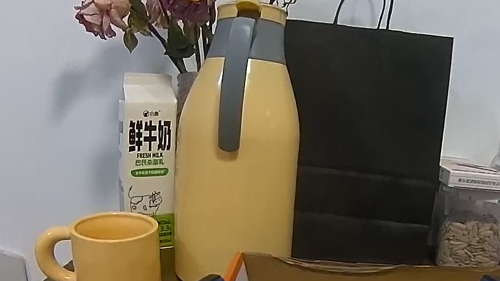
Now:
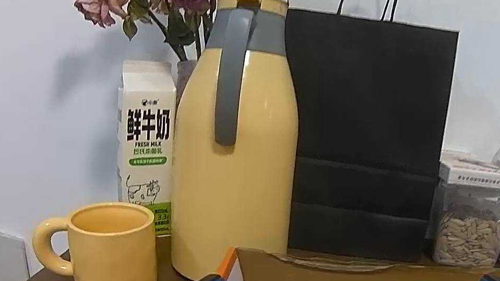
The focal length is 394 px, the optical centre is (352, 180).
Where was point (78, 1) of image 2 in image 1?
[79, 12]
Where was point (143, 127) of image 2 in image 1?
[144, 138]
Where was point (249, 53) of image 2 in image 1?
[250, 61]
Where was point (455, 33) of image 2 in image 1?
[450, 39]
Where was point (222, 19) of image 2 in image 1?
[224, 27]
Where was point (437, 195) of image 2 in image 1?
[438, 200]
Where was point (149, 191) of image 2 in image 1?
[151, 202]
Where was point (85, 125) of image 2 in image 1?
[86, 139]
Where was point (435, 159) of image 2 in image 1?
[434, 163]
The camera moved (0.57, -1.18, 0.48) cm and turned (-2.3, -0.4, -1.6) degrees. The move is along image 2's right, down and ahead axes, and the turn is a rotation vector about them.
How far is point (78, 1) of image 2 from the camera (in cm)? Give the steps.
Same point in image 1: (79, 12)
Lens distortion: too large to triangulate
Depth ≈ 33.7 cm
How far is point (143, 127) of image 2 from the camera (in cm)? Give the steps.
Same point in image 1: (144, 138)
Lens distortion: too large to triangulate
Depth ≈ 43.8 cm
